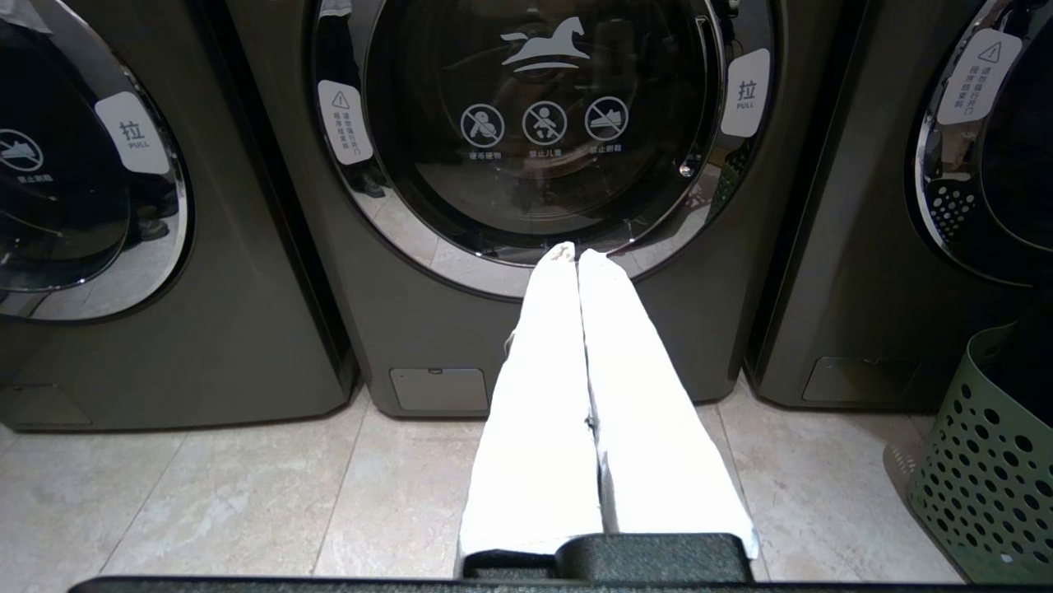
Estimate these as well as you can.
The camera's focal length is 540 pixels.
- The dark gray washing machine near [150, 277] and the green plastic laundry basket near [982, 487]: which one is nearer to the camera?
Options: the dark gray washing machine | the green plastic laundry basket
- the green plastic laundry basket
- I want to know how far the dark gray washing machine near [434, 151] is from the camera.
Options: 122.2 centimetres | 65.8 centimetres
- 65.8 centimetres
